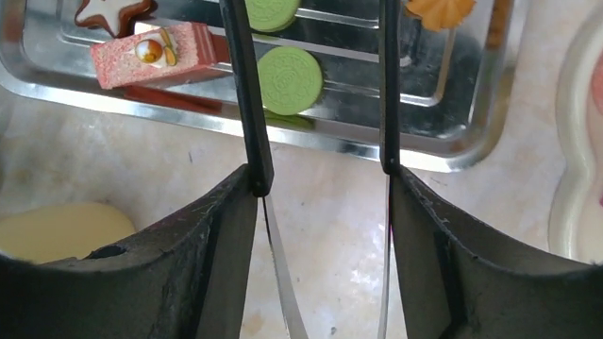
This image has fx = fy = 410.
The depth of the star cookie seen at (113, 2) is 0.263 meters.
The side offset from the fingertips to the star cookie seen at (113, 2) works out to 0.140 meters to the left.
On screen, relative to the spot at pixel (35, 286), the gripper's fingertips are higher.
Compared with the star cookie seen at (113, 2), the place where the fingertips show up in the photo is lower.
